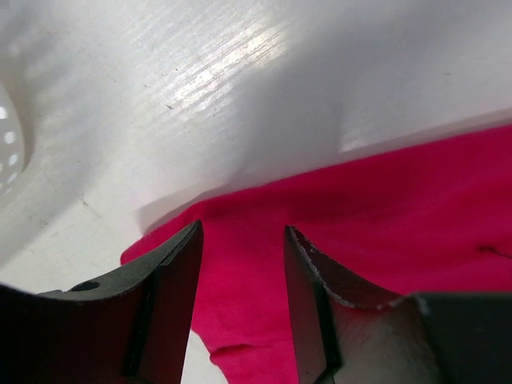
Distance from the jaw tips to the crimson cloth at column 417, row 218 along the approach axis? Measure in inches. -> 0.3 inches
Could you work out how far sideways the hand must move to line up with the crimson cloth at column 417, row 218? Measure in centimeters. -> right 8.5 centimeters
